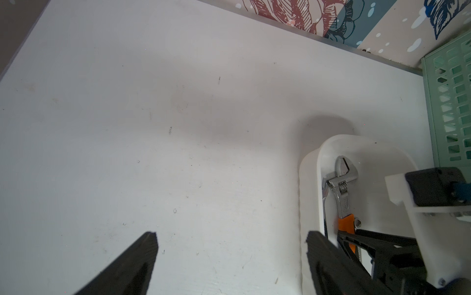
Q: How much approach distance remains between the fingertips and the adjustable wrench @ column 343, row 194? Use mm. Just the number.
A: 148
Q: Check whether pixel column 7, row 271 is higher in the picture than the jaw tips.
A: no
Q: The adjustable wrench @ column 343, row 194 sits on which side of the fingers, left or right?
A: right
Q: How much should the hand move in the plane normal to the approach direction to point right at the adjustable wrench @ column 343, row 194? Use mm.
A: 184 right and 105 down
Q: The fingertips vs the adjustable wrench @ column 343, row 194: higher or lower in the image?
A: lower
